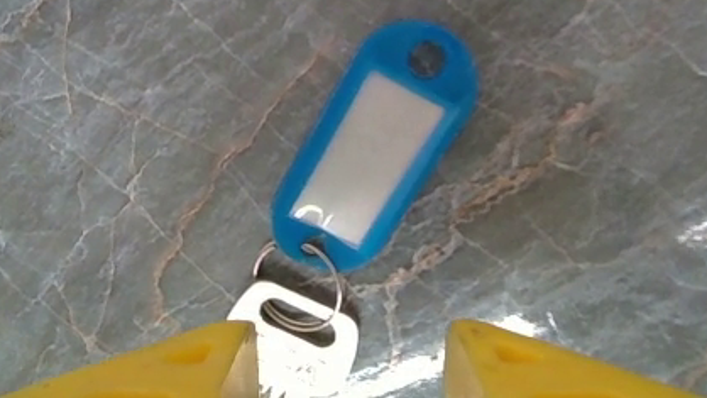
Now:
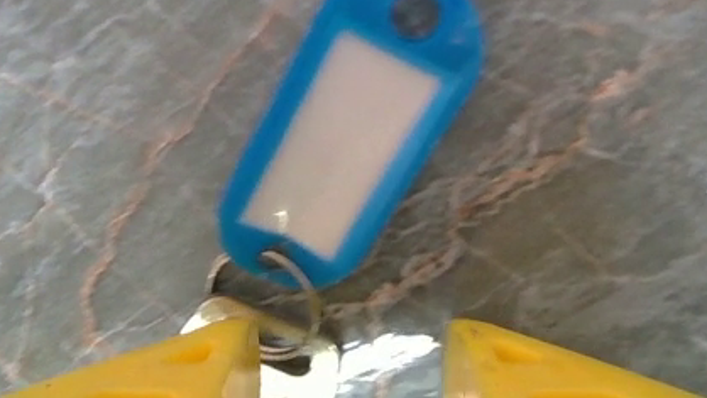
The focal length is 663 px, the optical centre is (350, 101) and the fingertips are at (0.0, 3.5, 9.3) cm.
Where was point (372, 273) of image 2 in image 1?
[389, 260]
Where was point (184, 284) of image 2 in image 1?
[238, 268]
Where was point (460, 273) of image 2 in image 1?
[458, 260]
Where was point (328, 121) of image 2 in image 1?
[359, 139]
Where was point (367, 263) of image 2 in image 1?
[386, 251]
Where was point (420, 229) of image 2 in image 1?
[427, 224]
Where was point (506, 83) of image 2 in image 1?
[494, 112]
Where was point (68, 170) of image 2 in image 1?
[150, 175]
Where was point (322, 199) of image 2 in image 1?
[351, 200]
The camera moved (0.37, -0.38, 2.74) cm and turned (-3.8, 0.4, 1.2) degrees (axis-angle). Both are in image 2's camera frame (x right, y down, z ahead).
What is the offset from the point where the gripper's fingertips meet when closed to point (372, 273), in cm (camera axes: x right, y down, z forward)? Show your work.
Match in image 1: (389, 260)
Lens distortion: small
Corrected for the turn = (389, 260) rotated by (3.8, -0.4, -1.2) degrees = (387, 213)
Shift in y = 213 - 273 = -60 px
Pixels from centre = 213 - 101 = 112 px
Depth = (focal length * move down - pixels from centre * move ahead) / shift = (663 * (-0.38) - 112 * 2.74) / (-60) = (-251.94 - 306.88) / (-60) = -558.82 / (-60) = 9.3 cm
Right of the camera = (x - centre x) * depth / focal length = (372 - 350) * 9.3 / 663 = 0.3 cm
Down from the camera = (y - centre y) * depth / focal length = (273 - 101) * 9.3 / 663 = 2.4 cm
Offset = (right, down, depth) - fingertips = (0.3, 2.4, 9.3) - (0.0, 3.5, 9.3) = (0.3, -1.1, 0.0) cm
Between the fingers? yes
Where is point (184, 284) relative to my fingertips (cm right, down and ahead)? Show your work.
Match in image 1: (238, 268)
Lens distortion: small
Corrected for the turn = (238, 268) rotated by (3.8, -0.4, -1.2) degrees = (238, 224)
Shift in y = 224 - 284 = -60 px
Pixels from centre = 224 - 101 = 123 px
Depth = (focal length * move down - pixels from centre * move ahead) / shift = (663 * (-0.38) - 123 * 2.74) / (-60) = (-251.94 - 337.02) / (-60) = -588.96 / (-60) = 9.8 cm
Right of the camera = (x - centre x) * depth / focal length = (184 - 350) * 9.8 / 663 = -2.5 cm
Down from the camera = (y - centre y) * depth / focal length = (284 - 101) * 9.8 / 663 = 2.7 cm
Offset = (right, down, depth) - fingertips = (-2.5, 2.7, 9.8) - (0.0, 3.5, 9.3) = (-2.5, -0.8, 0.5) cm
Between the fingers? maybe
